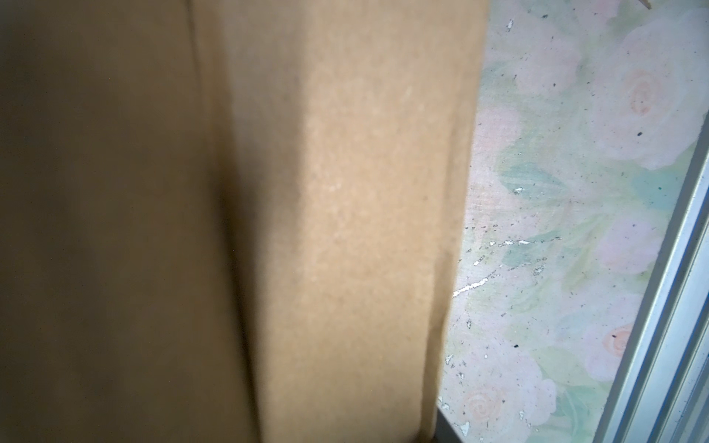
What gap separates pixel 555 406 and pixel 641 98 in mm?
252

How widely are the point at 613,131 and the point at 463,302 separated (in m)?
0.164

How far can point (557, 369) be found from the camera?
23.0cm

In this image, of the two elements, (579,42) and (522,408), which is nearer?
(579,42)

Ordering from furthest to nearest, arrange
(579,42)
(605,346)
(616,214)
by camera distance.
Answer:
(605,346) > (616,214) > (579,42)

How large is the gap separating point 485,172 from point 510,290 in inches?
3.88

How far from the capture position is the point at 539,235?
0.207 meters

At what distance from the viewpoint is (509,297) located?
0.220 m

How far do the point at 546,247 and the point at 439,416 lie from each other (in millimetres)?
211

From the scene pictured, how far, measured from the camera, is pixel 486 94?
18.8 centimetres

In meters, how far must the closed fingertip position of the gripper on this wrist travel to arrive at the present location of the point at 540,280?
0.209

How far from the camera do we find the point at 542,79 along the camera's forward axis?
7.24 inches

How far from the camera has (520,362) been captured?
23.1 centimetres

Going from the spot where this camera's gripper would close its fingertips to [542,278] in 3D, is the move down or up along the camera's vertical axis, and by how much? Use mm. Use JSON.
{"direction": "up", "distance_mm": 21}

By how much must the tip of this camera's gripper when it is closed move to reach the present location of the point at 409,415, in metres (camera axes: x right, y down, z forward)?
(0.016, -0.014, -0.037)

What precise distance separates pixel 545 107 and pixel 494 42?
0.194 feet

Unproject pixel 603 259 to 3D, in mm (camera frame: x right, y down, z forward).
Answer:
(216, 13, 207)

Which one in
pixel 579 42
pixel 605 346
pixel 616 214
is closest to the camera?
pixel 579 42

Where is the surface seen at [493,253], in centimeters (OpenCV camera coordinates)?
(12.8, 0.9, 21.3)

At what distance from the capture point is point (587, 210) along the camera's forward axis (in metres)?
0.200

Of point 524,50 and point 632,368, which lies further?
point 632,368

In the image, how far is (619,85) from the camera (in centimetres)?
18.1

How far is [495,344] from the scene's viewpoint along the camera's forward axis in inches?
9.04

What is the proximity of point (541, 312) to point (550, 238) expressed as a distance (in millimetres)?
62

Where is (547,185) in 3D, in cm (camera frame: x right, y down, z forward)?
(16.2, -4.2, 19.8)

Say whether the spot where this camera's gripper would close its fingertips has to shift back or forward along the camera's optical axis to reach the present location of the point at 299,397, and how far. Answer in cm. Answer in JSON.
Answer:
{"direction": "back", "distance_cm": 4.1}
